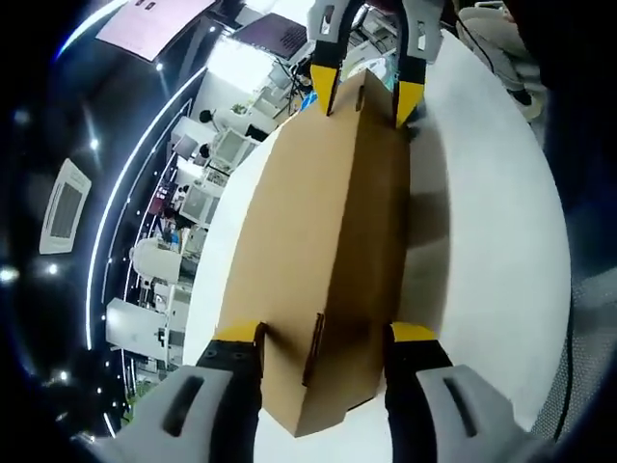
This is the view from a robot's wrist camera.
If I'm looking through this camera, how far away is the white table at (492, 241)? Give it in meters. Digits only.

0.111

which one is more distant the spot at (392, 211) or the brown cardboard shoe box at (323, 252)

spot at (392, 211)

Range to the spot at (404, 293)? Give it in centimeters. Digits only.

15.4

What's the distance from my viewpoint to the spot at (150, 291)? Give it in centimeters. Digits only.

377.1

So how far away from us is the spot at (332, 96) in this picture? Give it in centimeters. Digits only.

14.2

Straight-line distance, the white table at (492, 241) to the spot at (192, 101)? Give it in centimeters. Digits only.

685.9

